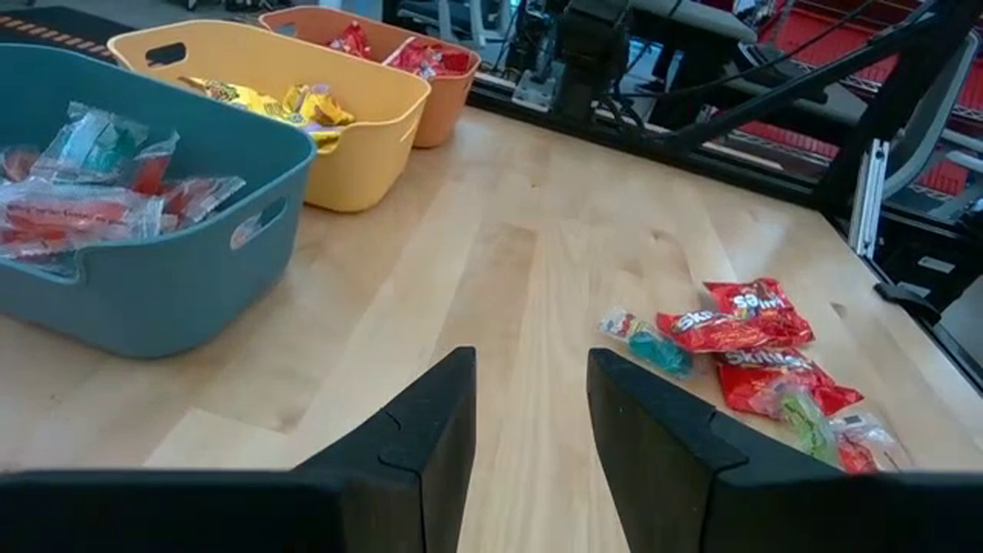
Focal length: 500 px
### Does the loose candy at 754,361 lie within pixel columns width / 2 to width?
yes

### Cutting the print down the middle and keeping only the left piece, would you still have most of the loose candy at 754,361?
no

